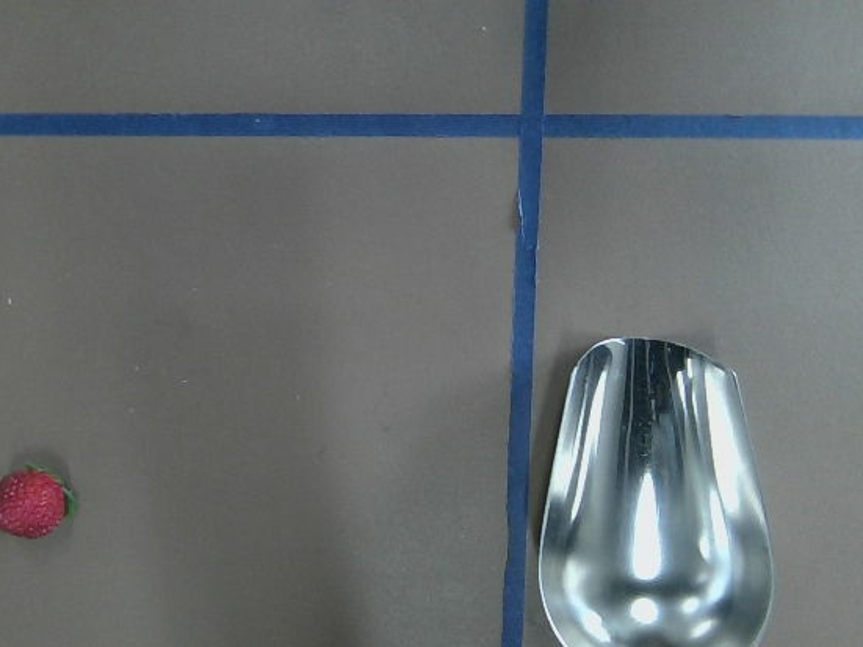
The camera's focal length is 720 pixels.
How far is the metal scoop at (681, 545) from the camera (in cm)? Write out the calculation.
Physical size ~ 10.0 cm
Opposite edges: (539, 545), (771, 545)
Size in the image = 771 - 539 = 232 px
Depth = focal length * physical size / size in the image = 720 * 10.0 / 232 = 31.0 cm
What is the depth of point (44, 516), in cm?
33.1
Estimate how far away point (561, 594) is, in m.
0.324
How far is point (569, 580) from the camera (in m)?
0.326
